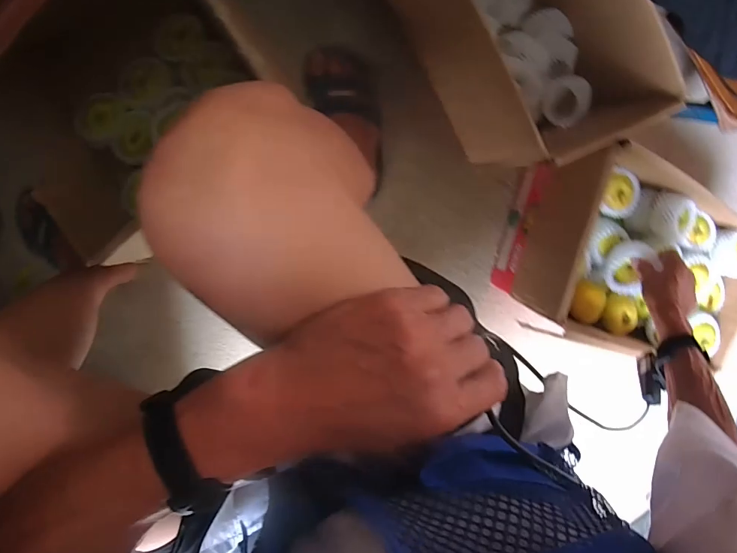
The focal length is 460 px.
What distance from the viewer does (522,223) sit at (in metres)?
0.699

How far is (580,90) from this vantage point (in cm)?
61.4

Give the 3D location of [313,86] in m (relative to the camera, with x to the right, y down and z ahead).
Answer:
(-0.089, -0.291, 0.661)

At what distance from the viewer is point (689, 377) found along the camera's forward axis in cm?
41.1

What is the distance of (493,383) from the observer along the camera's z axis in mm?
248

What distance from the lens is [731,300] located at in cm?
64.7

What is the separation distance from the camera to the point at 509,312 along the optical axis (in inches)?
30.77

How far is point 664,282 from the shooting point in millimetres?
519

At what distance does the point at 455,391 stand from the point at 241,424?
0.373 ft

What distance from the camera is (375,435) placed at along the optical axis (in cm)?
22.3

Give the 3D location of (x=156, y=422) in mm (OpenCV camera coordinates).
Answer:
(-120, 76, 228)

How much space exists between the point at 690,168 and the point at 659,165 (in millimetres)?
513

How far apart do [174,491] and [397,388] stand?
0.138m

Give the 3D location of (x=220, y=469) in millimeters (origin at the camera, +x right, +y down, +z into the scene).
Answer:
(-80, 98, 219)

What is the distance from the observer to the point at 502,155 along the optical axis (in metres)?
0.536
